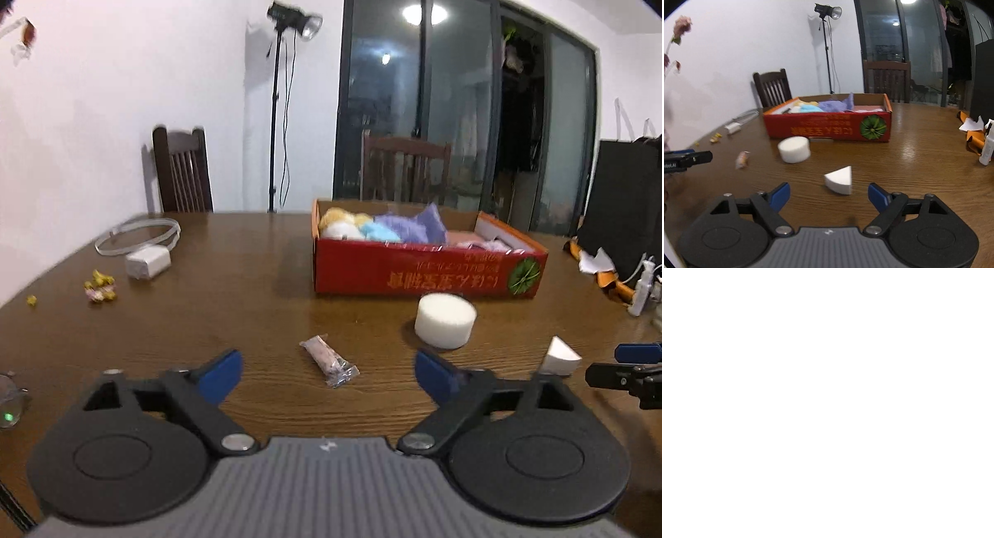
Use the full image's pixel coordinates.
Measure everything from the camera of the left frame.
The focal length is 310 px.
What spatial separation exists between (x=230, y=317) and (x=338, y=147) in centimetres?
190.0

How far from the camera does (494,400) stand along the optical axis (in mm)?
77

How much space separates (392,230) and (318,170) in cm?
157.4

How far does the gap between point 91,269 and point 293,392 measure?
40.8 cm

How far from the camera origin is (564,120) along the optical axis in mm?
1777

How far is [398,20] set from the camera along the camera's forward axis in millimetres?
1570

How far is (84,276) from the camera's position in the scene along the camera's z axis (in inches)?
14.41

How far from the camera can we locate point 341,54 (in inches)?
64.11

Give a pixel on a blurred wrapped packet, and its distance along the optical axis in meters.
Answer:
(330, 359), 0.240 meters

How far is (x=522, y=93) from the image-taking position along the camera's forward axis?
2273mm

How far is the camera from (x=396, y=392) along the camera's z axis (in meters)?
0.226

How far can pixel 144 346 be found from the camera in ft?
0.824

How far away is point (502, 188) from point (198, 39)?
3.102 m

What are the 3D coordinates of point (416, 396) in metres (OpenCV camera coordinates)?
(0.068, 0.092, 0.223)

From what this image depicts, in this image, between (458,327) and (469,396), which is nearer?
(469,396)

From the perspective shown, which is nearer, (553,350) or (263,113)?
(553,350)

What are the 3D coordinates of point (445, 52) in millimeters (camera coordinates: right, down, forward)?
(824, -1607, 1661)

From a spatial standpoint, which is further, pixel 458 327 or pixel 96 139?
pixel 96 139
